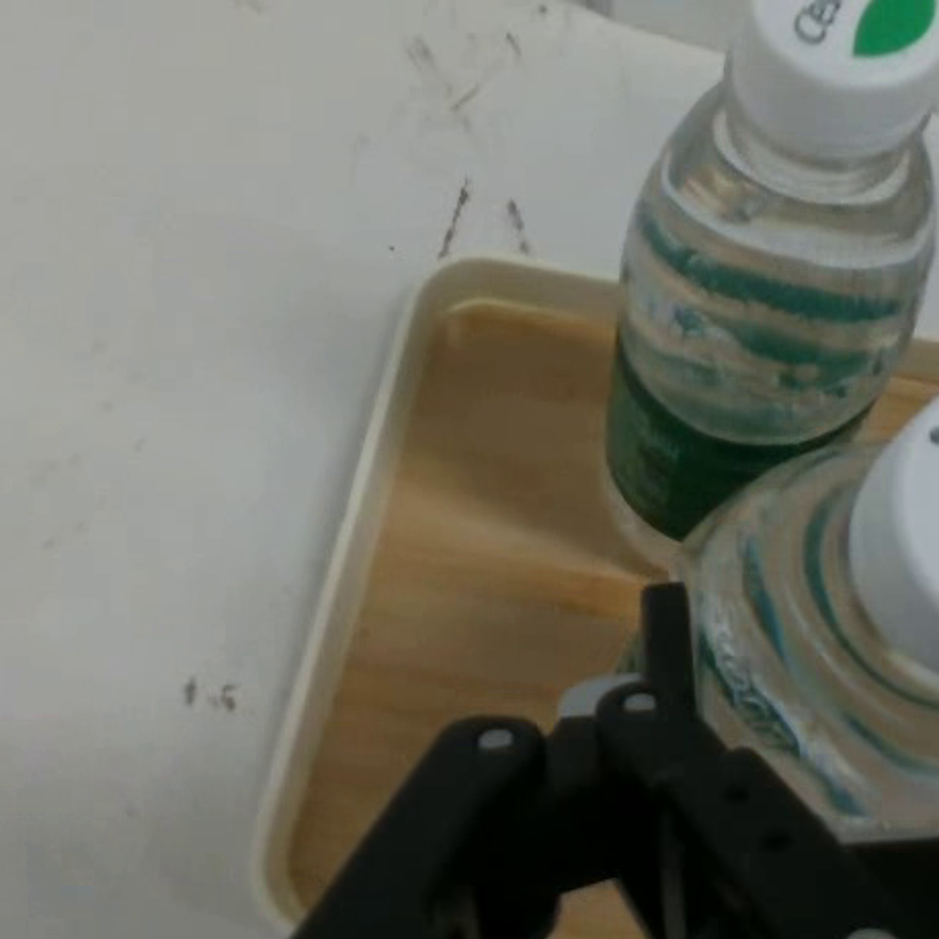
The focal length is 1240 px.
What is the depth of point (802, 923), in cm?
9.9
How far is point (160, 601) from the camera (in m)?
0.329
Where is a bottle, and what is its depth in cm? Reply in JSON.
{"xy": [782, 226], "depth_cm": 20.3}
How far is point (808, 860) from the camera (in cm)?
10.7
